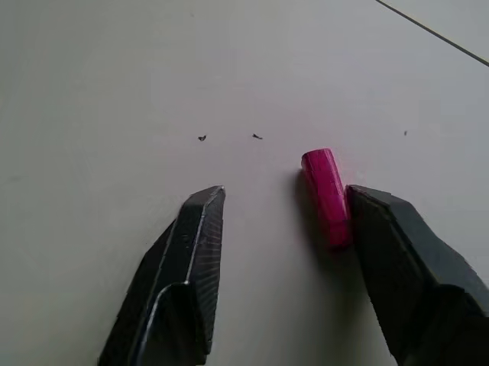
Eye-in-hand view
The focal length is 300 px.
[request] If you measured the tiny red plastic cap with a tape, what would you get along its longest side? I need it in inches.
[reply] 1.4
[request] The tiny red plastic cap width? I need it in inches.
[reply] 0.4
